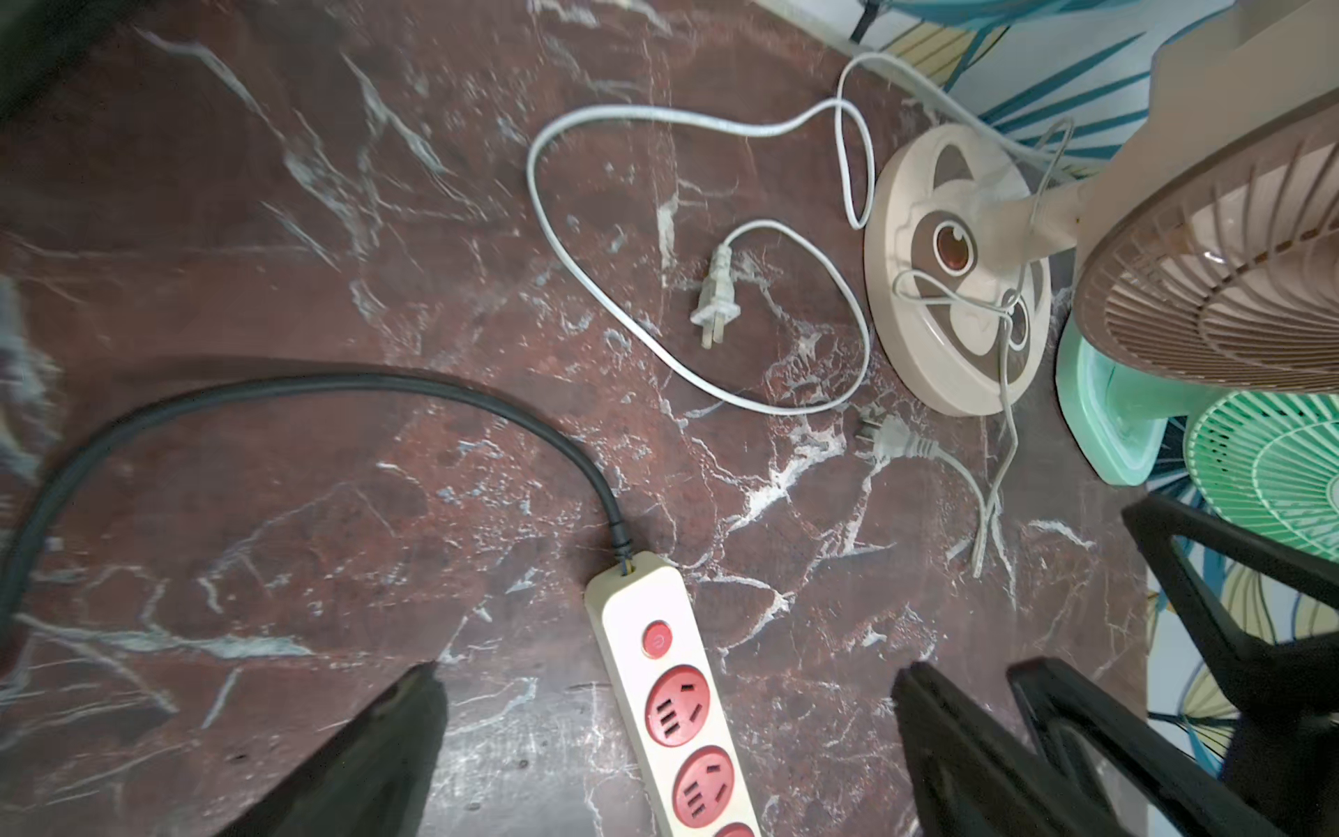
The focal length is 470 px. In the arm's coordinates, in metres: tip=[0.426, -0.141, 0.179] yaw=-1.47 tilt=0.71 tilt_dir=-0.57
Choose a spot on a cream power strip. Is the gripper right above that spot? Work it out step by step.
Cream power strip: pixel (639, 605)
Spot straight below the gripper: (518, 546)
Offset right in the image: about 0.053 m
Offset up in the image: about -0.027 m
Image right, in the arm's axes = (cos(yaw), sin(yaw)) = (cos(-1.47), sin(-1.47)) = (0.101, -0.995)
Image up, in the arm's axes = (-sin(yaw), cos(yaw)) = (0.995, 0.101)
Move = offset right * image right + offset up * image up = 0.053 * (0.101, -0.995) + (-0.027) * (0.995, 0.101) = (-0.022, -0.055) m
Target = tip + move = (0.426, -0.141) + (-0.022, -0.055) = (0.404, -0.196) m
Length of the move = sqrt((-0.022)^2 + (-0.055)^2) = 0.059 m
Lined up (within 0.02 m)? 0.059 >= 0.02, so no
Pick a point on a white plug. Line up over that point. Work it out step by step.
White plug: pixel (718, 309)
Spot straight below the gripper: (518, 546)
Offset right in the image: about 0.100 m
Offset up in the image: about 0.117 m
Image right, in the arm's axes = (cos(yaw), sin(yaw)) = (cos(-1.47), sin(-1.47)) = (0.101, -0.995)
Image up, in the arm's axes = (-sin(yaw), cos(yaw)) = (0.995, 0.101)
Move = offset right * image right + offset up * image up = 0.100 * (0.101, -0.995) + 0.117 * (0.995, 0.101) = (0.127, -0.088) m
Target = tip + move = (0.426, -0.141) + (0.127, -0.088) = (0.553, -0.229) m
Length of the move = sqrt(0.127^2 + (-0.088)^2) = 0.155 m
Lined up before moving (within 0.02 m)? 0.155 >= 0.02, so no
